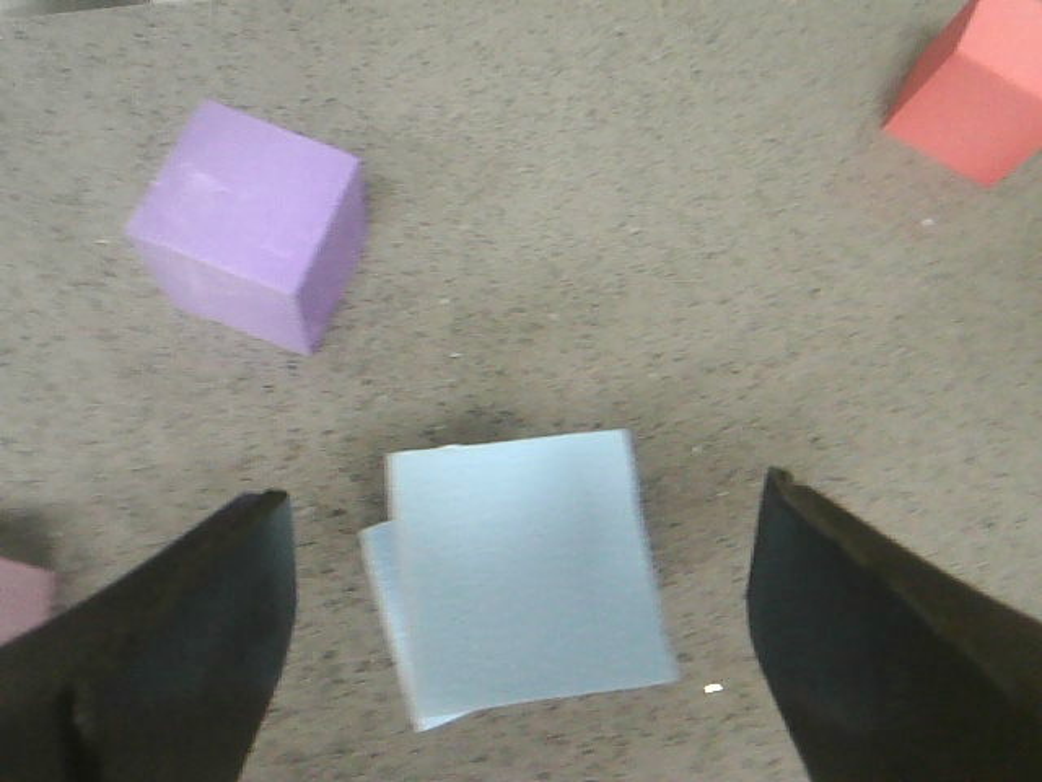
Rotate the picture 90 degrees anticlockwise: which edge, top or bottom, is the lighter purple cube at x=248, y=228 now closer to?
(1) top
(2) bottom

2

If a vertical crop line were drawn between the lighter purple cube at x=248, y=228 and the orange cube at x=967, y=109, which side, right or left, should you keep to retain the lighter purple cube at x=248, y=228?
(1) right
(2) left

2

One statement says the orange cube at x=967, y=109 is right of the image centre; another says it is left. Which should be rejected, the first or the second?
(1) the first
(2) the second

2

